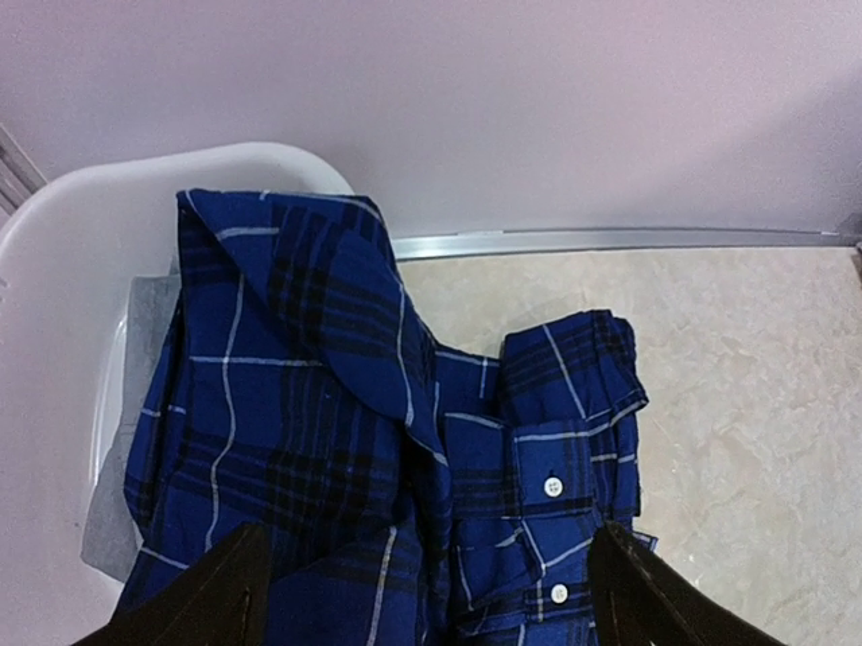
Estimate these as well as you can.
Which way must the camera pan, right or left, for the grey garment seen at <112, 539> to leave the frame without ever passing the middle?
right
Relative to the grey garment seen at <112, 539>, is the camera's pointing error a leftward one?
no
